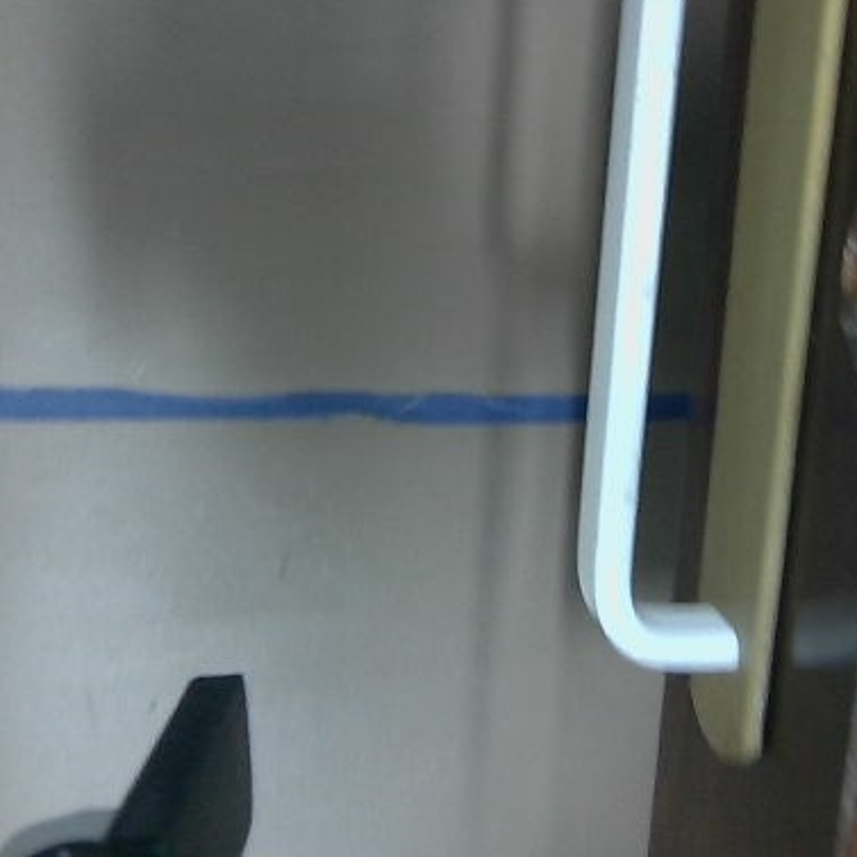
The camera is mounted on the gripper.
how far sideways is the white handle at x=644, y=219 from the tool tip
Right 1.8 cm
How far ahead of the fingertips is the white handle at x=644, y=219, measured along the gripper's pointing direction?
4.2 cm
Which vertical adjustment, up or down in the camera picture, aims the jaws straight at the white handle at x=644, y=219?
Up
